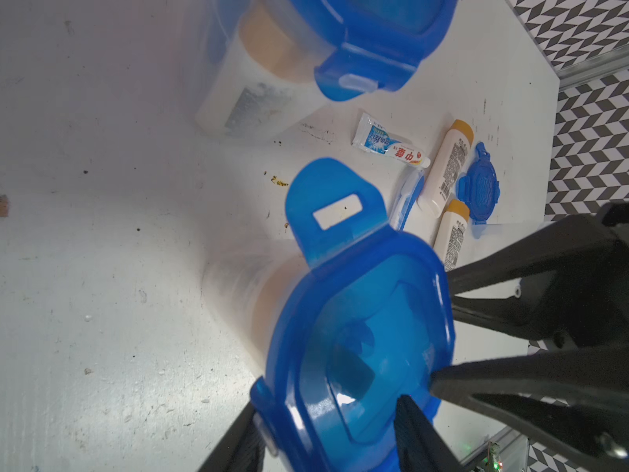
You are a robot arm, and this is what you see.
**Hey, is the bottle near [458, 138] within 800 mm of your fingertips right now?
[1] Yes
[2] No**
[1]

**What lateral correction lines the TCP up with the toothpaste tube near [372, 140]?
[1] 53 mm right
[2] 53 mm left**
[1]

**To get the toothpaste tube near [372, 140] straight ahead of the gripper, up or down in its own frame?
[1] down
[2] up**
[2]

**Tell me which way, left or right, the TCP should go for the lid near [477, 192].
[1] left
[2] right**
[2]

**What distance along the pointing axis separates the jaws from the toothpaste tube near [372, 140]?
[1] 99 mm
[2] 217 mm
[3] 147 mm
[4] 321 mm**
[2]

